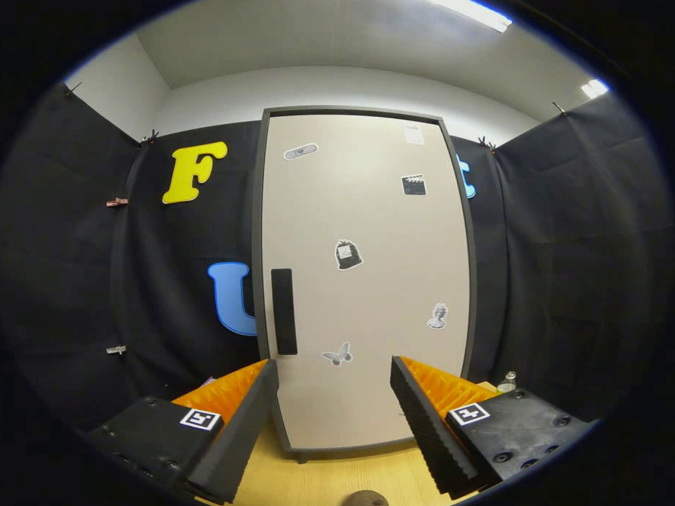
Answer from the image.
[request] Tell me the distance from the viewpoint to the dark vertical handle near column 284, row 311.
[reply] 36.2 centimeters.
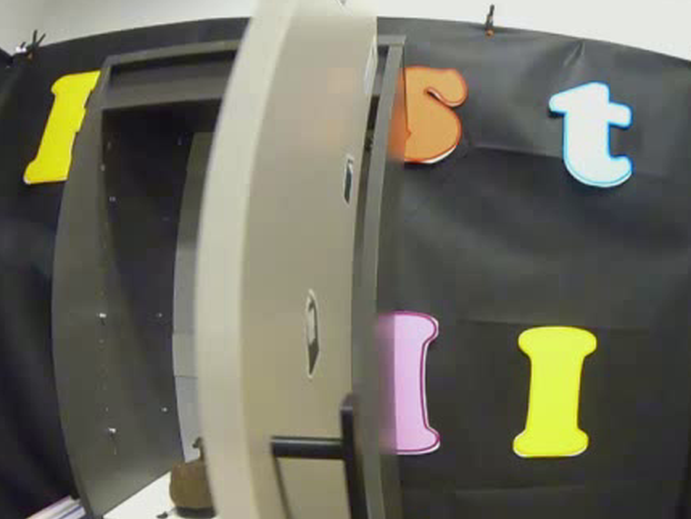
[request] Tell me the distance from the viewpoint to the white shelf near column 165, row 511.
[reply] 58.0 centimeters.
